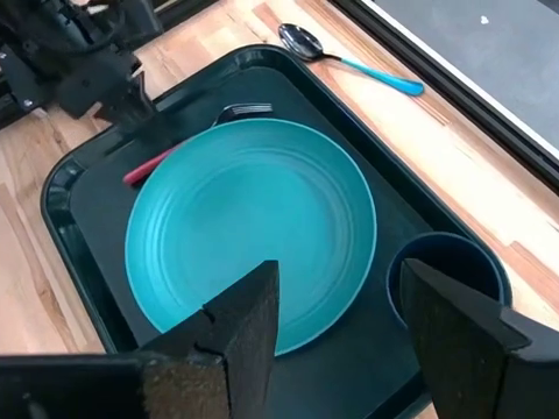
For this image, is the camera closer to the dark cup at (467, 263) or not, when compared with point (288, 282)? Answer in JSON.
Answer:
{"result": true}
For this image, is the camera closer to point (37, 313) or not, when compared with point (1, 78)? Answer in JSON.
Answer:
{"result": true}
For this image, is the camera closer to point (508, 64) or not, when compared with point (297, 229)? Answer in JSON.
Answer:
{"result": false}
For this image, is the camera closer to point (332, 304) or not, when compared with point (37, 149)? Answer in JSON.
Answer:
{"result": true}
How far is the dark cup at (467, 263) away from point (288, 282) in inches? Answer in JSON.
Answer:
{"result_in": 6.7}
Next, the distance between point (508, 64) and point (37, 313). I need it in inches. Answer in JSON.
Answer:
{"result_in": 71.5}
